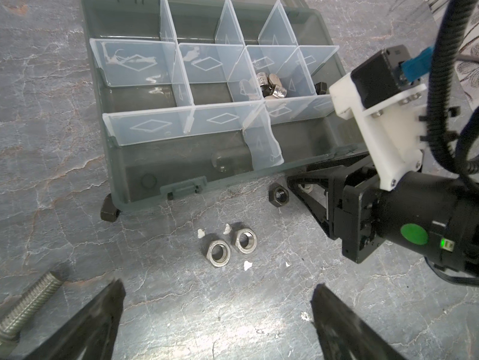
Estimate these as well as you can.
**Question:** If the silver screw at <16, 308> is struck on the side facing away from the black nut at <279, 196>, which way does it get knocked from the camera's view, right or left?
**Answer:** Right

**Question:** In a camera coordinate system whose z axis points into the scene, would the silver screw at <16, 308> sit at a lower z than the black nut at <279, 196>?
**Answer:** Yes

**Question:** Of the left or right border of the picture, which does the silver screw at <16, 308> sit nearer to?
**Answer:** Left

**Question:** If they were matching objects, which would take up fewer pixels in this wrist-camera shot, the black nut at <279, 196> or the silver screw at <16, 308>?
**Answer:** The black nut

